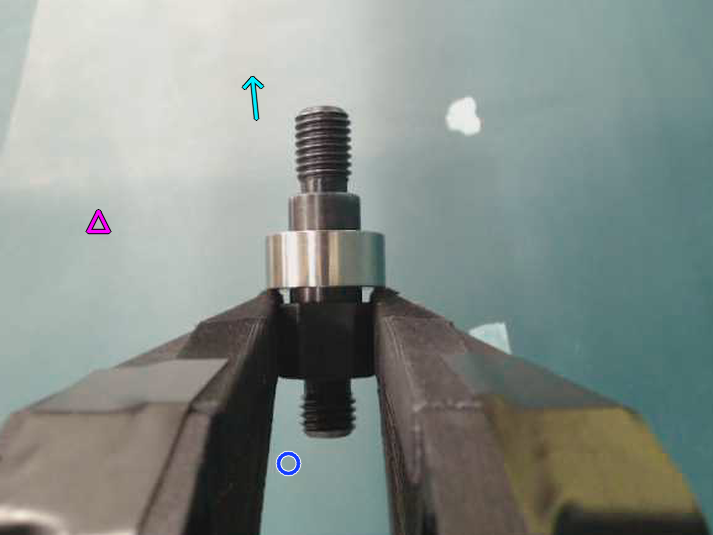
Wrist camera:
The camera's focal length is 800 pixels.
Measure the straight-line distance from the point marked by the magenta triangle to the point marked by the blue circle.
4.8 inches
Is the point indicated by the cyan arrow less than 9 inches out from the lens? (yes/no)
no
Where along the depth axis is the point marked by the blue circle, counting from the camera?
9.7 inches
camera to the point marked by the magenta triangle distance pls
11.8 inches
